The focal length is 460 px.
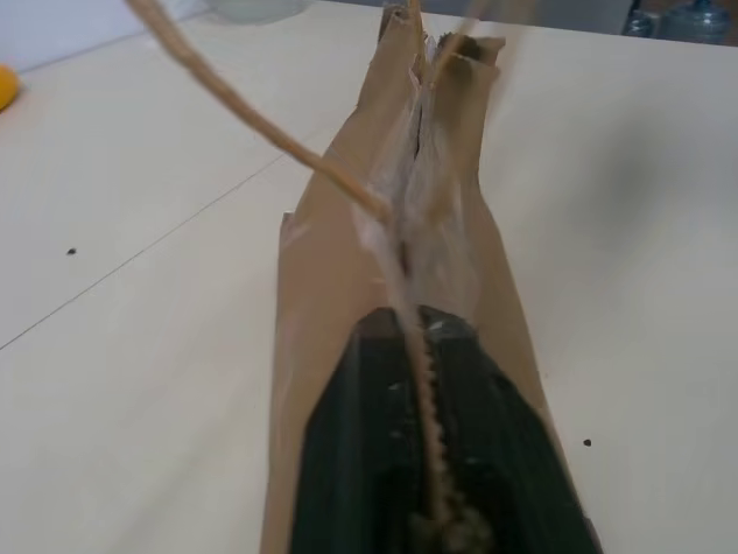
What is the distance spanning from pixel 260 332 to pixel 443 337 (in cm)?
17.3

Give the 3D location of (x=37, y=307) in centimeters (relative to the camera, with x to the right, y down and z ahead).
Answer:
(-18.7, 1.7, 25.7)

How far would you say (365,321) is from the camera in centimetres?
8.2

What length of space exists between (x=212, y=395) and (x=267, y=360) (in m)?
0.029

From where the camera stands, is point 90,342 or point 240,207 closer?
point 90,342

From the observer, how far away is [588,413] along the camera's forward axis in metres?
0.191

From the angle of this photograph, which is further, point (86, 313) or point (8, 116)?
point (8, 116)

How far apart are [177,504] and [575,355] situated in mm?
180

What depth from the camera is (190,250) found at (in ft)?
0.937

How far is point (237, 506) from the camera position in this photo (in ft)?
0.563

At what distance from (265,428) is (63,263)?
0.186 meters

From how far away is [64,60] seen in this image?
59.2cm

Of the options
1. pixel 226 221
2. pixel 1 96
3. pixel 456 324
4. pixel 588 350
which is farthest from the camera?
pixel 1 96

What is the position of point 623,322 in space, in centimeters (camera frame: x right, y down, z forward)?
(12.5, 2.2, 22.5)

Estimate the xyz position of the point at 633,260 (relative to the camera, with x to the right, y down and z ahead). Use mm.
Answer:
(148, -9, 256)

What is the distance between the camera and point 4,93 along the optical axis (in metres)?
0.467

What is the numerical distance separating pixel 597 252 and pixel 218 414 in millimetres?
219

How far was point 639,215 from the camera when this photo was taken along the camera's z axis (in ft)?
0.938

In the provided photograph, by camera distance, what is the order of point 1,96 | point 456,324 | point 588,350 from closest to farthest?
1. point 456,324
2. point 588,350
3. point 1,96

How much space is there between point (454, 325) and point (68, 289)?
267 mm

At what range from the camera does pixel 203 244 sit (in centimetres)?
28.9

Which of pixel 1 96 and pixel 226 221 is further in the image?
pixel 1 96

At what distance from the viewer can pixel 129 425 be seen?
0.200 meters
